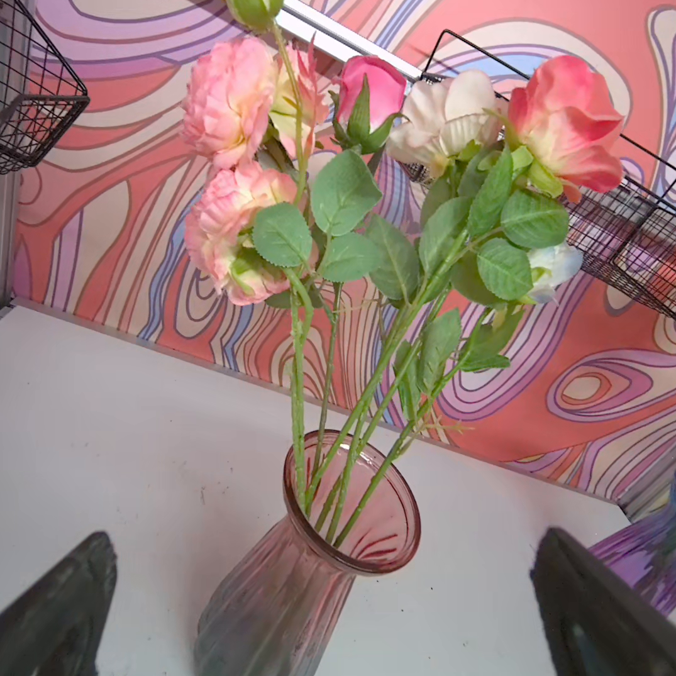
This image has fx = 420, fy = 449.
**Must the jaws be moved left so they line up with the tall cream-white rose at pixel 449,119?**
nope

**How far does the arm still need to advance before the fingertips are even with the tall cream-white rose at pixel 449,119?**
24.4 cm ahead.

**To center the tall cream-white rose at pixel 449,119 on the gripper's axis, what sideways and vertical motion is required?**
Shift 8.9 cm to the right and 7.3 cm up.

